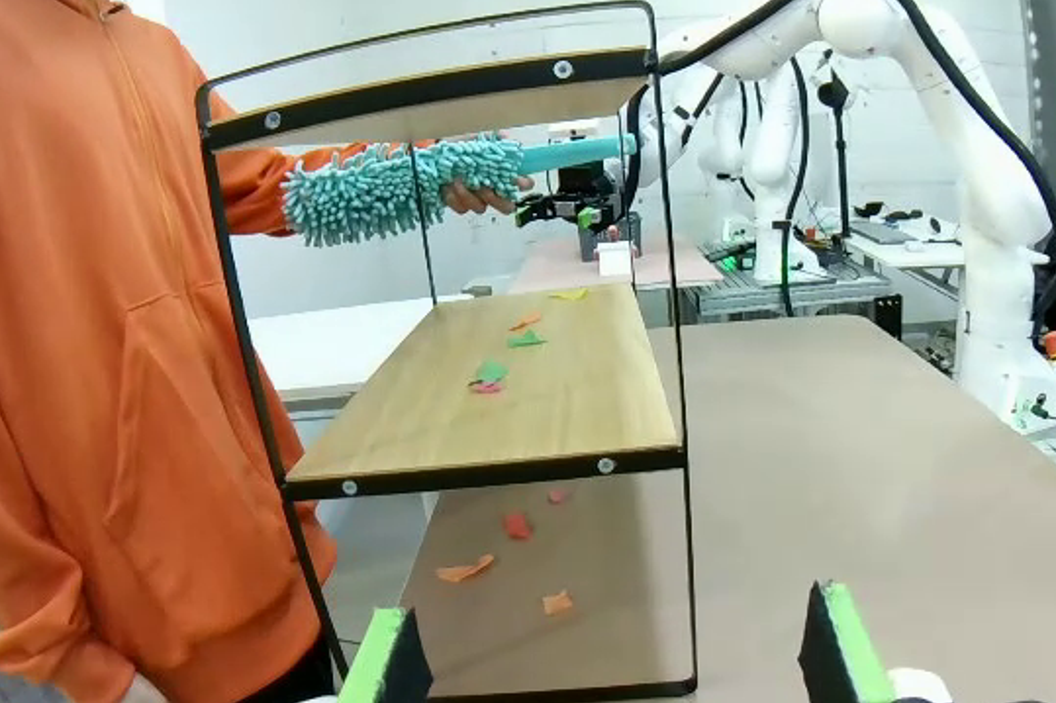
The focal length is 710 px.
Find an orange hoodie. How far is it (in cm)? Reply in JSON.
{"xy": [87, 314], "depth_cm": 37.9}
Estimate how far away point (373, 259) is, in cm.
350.9
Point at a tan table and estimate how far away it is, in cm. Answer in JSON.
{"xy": [912, 490], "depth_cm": 56.5}
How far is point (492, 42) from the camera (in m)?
3.27
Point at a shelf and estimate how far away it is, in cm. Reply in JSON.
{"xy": [498, 410], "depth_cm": 39.6}
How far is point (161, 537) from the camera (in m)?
0.42
